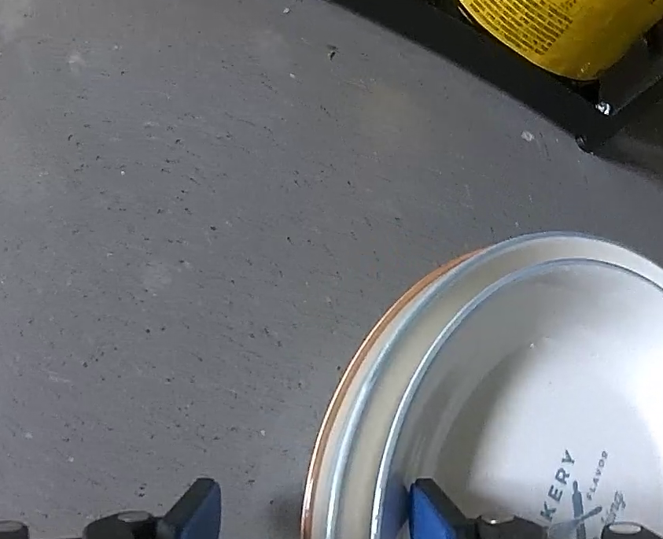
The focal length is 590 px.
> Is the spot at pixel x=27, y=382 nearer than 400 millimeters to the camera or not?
yes
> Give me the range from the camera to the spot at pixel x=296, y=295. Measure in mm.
204 millimeters
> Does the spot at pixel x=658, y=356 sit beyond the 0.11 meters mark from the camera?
yes
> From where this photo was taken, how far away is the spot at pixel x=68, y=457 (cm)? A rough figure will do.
16 centimeters
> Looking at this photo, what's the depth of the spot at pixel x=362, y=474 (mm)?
144 millimeters
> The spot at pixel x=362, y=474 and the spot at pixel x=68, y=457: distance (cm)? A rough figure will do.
9 centimeters
